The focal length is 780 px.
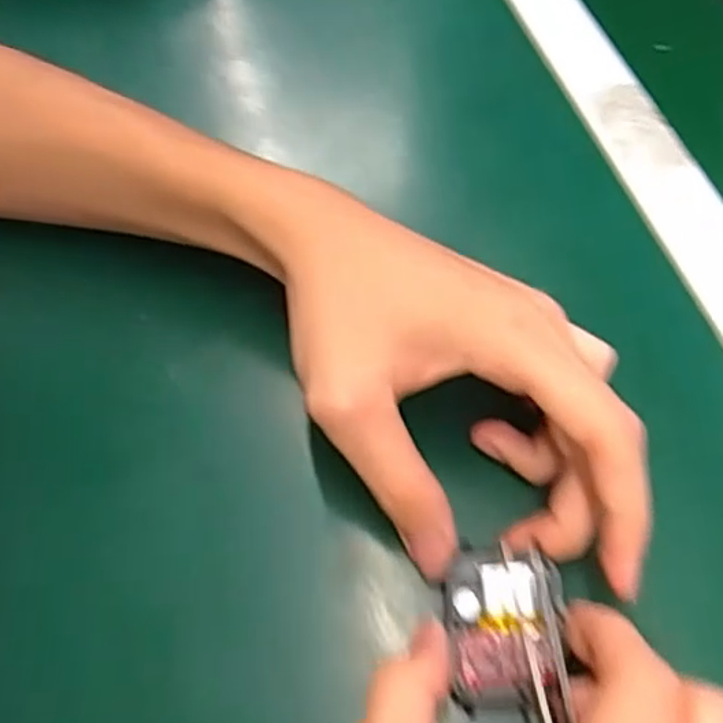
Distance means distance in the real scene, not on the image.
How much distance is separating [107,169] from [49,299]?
67 millimetres

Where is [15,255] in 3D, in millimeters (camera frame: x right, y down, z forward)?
(-147, -49, 359)

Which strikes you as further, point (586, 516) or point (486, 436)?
point (486, 436)

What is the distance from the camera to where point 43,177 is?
0.325 meters

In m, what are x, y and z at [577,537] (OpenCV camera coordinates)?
(0.072, 0.056, 0.259)

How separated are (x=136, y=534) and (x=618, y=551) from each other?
16.4 centimetres

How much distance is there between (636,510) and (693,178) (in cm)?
20.5

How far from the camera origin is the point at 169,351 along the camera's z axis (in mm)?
326

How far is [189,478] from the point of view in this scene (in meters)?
0.302

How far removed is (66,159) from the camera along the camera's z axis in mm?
317

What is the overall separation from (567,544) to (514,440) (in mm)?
42

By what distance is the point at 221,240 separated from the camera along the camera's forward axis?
12.14 inches

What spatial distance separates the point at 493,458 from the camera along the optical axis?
29.1 cm

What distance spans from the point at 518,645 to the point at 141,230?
8.50 inches

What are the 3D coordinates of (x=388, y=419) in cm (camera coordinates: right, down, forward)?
(1.0, 1.7, 25.8)

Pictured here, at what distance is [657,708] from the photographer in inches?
7.92

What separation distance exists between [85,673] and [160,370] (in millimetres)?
104

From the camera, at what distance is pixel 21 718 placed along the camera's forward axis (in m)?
0.277

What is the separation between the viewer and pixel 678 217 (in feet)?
1.168
